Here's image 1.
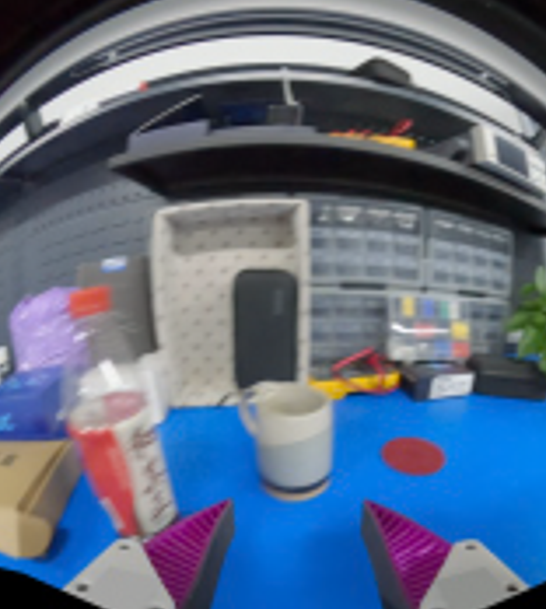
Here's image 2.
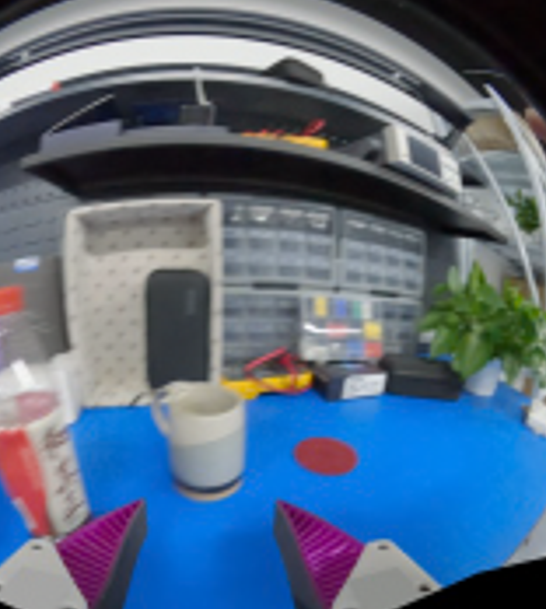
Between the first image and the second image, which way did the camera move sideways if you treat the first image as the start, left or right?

Right

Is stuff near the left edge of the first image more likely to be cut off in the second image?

Yes

